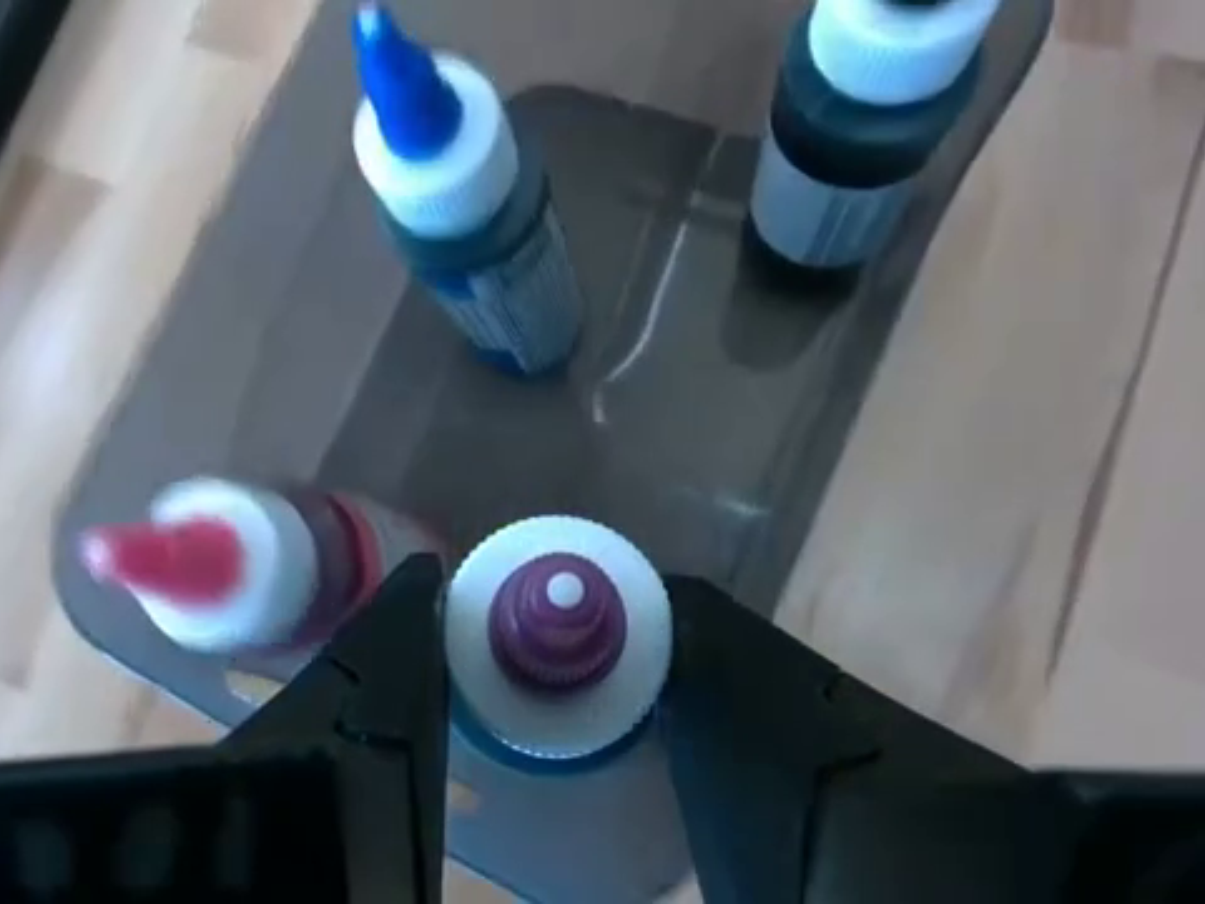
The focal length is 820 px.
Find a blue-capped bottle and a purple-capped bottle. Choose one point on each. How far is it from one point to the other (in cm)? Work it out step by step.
Blue-capped bottle: at (455, 177), depth: about 13.9 cm
Purple-capped bottle: at (556, 613), depth: about 8.5 cm
Offset in the image plane: about 6.6 cm
Depth offset = 13.9 - 8.5 = 5.4 cm
Distance = sqrt(offset in the image plane^2 + depth offset^2) = sqrt(6.6^2 + 5.4^2) = 8.5 cm
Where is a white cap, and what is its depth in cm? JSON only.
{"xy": [889, 48], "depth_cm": 12.9}
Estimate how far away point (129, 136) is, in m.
0.279
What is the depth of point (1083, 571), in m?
0.197
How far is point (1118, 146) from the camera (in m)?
0.214
